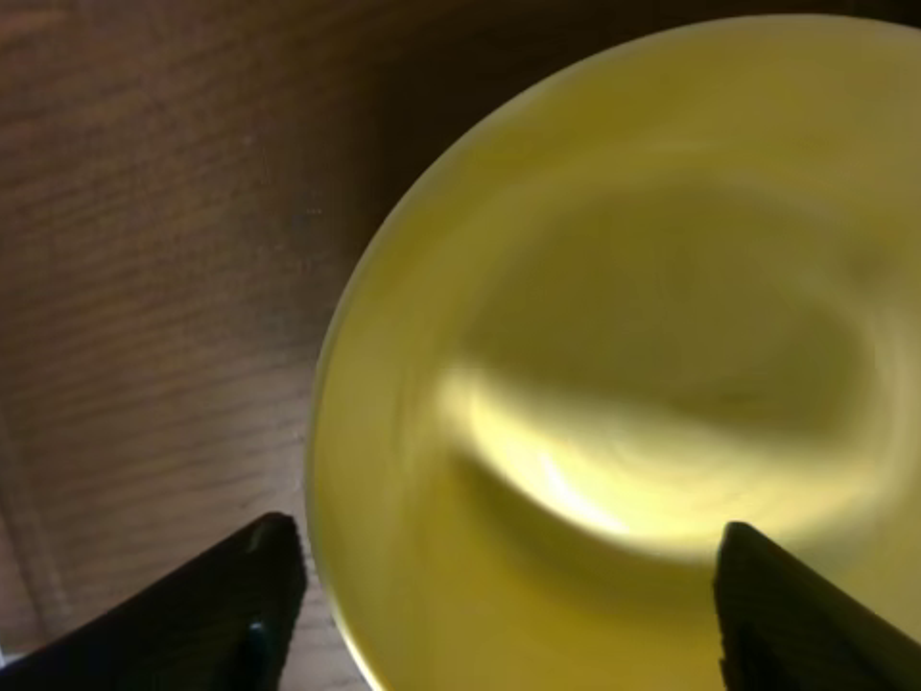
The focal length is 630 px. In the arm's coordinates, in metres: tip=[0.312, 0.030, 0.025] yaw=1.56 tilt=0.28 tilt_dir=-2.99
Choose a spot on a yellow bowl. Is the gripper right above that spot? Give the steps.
Yellow bowl: pixel (733, 290)
Where the gripper would land: (506, 499)
Gap right in the picture ≈ 0.043 m
Gap up in the picture ≈ 0.041 m
Picture right, in the arm's axes = (cos(yaw), sin(yaw)) = (cos(1.56), sin(1.56)) = (0.011, 1.000)
Picture up, in the arm's axes = (-sin(yaw), cos(yaw)) = (-1.000, 0.011)
Move = gap right × picture right + gap up × picture up = 0.043 × (0.011, 1.000) + 0.041 × (-1.000, 0.011) = (-0.041, 0.043) m
Target = tip + move = (0.312, 0.030) + (-0.041, 0.043) = (0.271, 0.073) m
Distance to move = √((-0.041)² + 0.043²) = 0.059 m
Lined up (within 0.02 m)? 0.059 ≥ 0.02, so no
